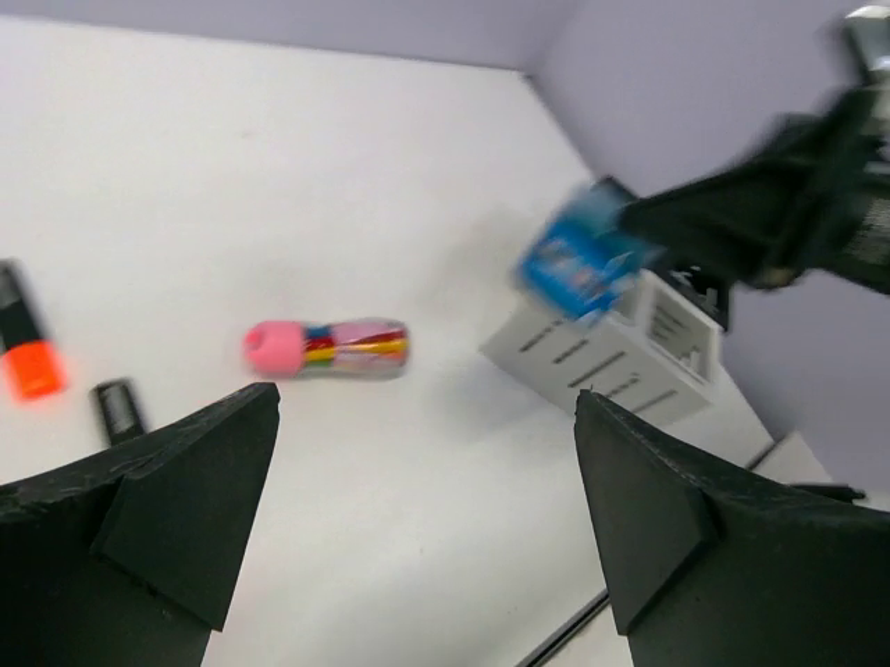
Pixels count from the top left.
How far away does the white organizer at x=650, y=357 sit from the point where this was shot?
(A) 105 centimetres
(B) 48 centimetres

(B)

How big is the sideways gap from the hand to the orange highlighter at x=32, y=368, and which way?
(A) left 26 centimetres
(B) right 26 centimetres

(A)

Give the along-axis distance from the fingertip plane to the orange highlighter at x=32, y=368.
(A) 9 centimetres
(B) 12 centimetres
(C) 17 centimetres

(B)

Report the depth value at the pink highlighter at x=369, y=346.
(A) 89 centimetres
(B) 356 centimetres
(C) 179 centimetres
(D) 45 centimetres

(D)

